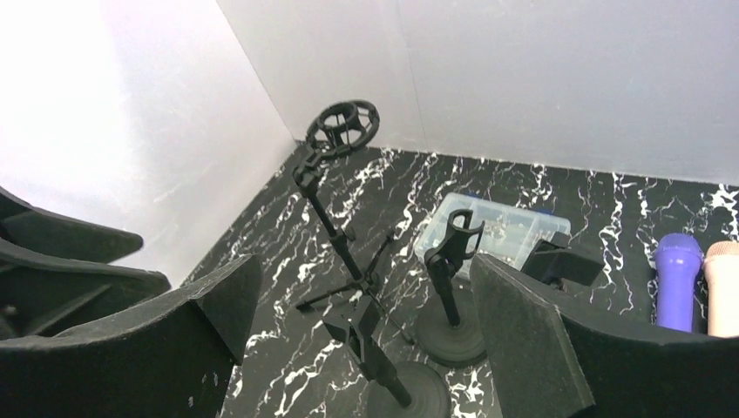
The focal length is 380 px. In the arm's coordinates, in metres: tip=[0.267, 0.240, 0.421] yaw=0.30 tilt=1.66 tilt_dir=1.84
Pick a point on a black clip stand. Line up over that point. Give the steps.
Black clip stand: pixel (447, 322)
Spot straight below the gripper: below the picture
Offset right in the picture ≈ -0.003 m
Offset up in the picture ≈ 0.175 m
Picture right, in the arm's axes = (cos(yaw), sin(yaw)) = (cos(0.30), sin(0.30)) = (0.955, 0.296)
Picture up, in the arm's axes = (-sin(yaw), cos(yaw)) = (-0.296, 0.955)
Move = offset right × picture right + offset up × picture up = -0.003 × (0.955, 0.296) + 0.175 × (-0.296, 0.955) = (-0.055, 0.166) m
New position = tip + move = (0.267, 0.240) + (-0.055, 0.166) = (0.212, 0.406) m
Length of the move = √((-0.055)² + 0.166²) = 0.175 m
Lined up to begin with (within 0.02 m)? 0.175 ≥ 0.02, so no
